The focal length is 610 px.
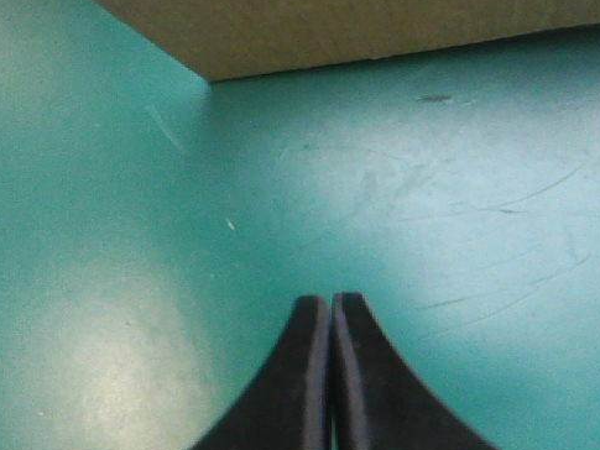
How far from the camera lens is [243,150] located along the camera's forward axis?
0.623 ft

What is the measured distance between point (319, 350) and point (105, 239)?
117 millimetres

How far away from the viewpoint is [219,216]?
7.47 inches

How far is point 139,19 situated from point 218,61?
1.36 inches

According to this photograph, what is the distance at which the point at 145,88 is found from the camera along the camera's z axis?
0.19m

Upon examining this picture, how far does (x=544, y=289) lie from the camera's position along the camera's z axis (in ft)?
0.58

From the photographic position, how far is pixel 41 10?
19.9cm

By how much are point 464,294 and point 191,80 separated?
0.350ft

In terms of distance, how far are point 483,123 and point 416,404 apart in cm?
12.3

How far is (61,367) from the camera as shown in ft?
0.63

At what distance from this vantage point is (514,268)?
18.0cm

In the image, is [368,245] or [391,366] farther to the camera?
[368,245]

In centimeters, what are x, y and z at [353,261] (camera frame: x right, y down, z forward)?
(1.6, 1.1, 18.5)

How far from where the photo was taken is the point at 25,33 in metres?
0.20

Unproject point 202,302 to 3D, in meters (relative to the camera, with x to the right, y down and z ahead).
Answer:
(-0.029, 0.023, 0.189)

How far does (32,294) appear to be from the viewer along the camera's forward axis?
0.638ft

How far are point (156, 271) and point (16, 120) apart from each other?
67 millimetres

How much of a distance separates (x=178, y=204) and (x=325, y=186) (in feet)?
0.15

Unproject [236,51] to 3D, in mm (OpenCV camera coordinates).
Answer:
(-17, -47, 164)

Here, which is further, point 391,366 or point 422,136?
point 422,136
